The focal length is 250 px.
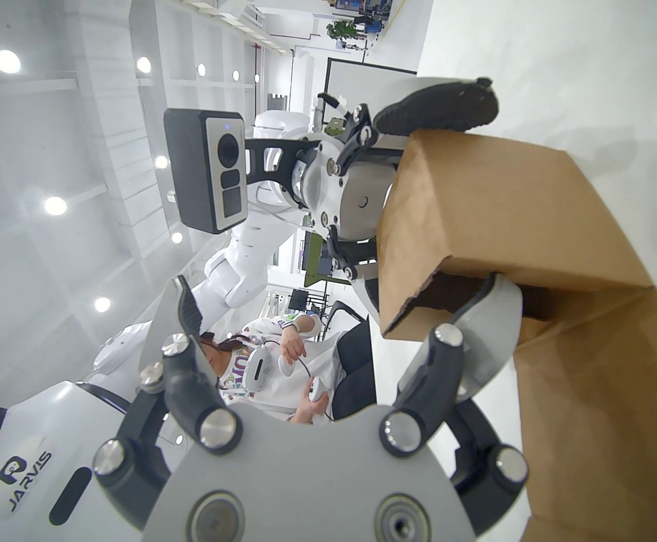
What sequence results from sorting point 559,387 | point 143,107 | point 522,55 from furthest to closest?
1. point 143,107
2. point 522,55
3. point 559,387

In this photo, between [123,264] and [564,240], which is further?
[123,264]

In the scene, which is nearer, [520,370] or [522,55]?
[520,370]

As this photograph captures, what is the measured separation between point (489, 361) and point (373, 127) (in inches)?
4.23

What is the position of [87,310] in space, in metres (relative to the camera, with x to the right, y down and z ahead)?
(-3.809, 0.890, 3.585)

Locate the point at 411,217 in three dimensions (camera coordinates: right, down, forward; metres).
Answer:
(0.037, -0.016, 0.108)

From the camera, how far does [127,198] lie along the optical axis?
4003mm

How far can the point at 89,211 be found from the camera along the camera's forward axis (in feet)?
11.582

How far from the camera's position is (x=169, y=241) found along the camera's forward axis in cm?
484.9

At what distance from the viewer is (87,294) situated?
3.580m

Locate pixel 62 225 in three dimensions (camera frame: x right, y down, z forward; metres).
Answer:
(-3.754, -0.404, 3.169)

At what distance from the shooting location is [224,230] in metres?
0.149

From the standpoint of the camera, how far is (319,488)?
48mm

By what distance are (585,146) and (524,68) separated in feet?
0.282

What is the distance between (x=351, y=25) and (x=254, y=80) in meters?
2.885

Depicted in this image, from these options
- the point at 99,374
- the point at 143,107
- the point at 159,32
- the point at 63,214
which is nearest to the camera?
the point at 99,374

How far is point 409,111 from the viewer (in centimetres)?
10.2

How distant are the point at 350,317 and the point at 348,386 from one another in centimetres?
34.4

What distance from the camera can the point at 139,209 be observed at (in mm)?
4236

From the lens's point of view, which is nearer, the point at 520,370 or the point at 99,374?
the point at 520,370

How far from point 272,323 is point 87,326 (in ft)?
14.739

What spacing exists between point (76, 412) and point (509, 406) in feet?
1.745

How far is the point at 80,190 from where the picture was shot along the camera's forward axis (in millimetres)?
3365
